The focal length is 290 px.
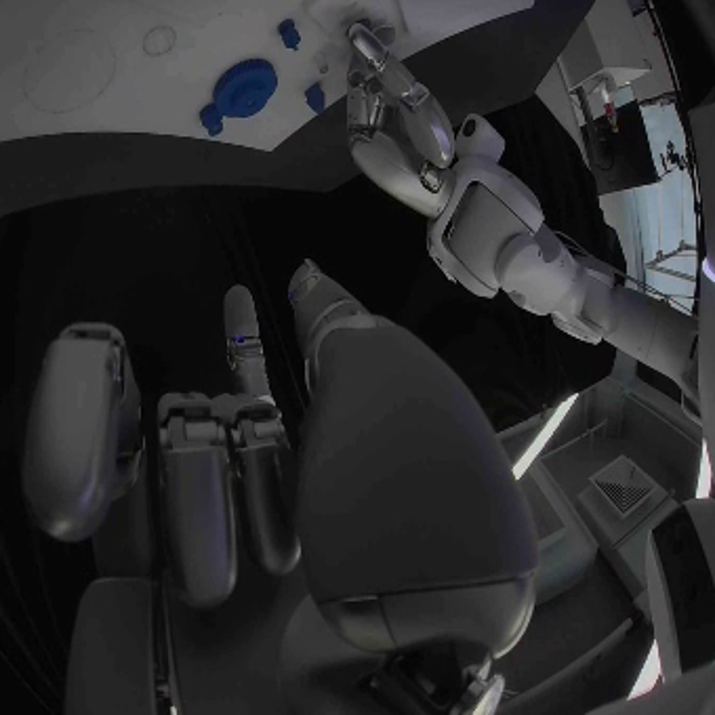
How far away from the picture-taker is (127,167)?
20.8 centimetres

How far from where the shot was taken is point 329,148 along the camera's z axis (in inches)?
19.47

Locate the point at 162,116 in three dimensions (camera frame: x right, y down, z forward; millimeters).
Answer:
(-167, -180, 179)

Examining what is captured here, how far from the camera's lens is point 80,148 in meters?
0.137

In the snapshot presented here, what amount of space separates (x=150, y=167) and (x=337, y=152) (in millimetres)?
399

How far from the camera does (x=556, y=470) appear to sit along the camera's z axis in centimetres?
253.0

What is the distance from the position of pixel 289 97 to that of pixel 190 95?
0.409 ft

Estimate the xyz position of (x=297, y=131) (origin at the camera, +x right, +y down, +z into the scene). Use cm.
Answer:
(-8.0, -27.3, 36.6)

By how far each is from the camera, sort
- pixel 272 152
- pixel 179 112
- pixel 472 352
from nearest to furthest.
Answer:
pixel 179 112, pixel 272 152, pixel 472 352

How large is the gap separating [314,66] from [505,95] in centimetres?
49.2

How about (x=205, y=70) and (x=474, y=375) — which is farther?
(x=474, y=375)

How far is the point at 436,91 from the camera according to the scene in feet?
1.304

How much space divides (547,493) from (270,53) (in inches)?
131.17

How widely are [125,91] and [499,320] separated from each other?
1205mm

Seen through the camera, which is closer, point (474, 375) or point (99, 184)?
point (99, 184)

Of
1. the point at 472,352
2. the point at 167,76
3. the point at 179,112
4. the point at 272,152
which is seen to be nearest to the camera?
the point at 167,76

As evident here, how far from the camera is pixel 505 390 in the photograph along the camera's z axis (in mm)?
1179

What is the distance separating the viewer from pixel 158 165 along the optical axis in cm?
24.6

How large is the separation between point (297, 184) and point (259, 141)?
0.327 meters

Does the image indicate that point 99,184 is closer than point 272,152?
Yes

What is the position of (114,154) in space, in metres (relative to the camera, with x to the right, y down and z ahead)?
(-0.226, -0.164, 0.178)

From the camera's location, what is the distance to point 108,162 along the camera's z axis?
0.593ft

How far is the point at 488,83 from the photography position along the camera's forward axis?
0.407m
